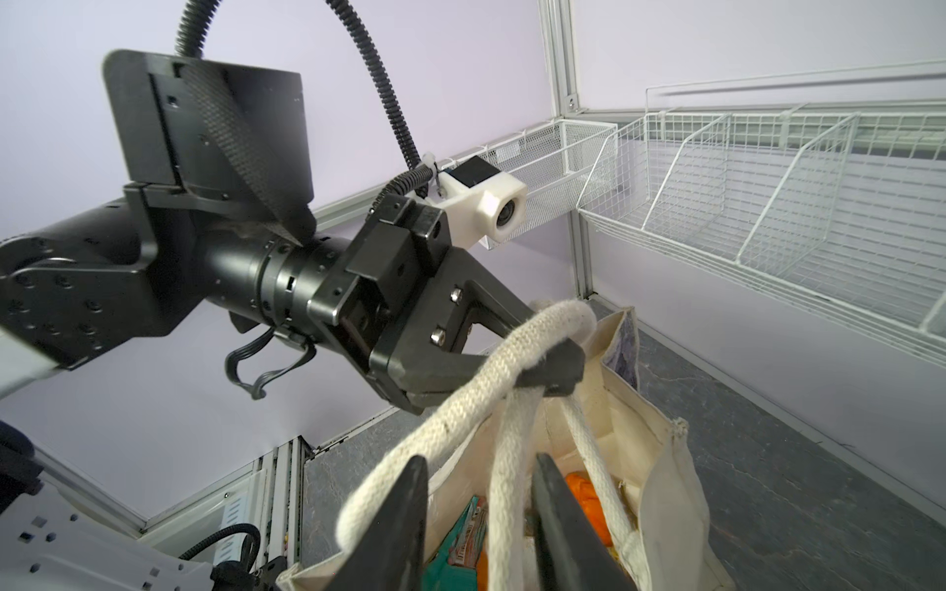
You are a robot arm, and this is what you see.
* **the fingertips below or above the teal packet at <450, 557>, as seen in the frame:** Above.
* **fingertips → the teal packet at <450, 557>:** 30.4 cm.
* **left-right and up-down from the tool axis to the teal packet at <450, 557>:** 2.5 cm to the left; 28.0 cm down.
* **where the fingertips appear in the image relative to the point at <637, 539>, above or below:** Above.
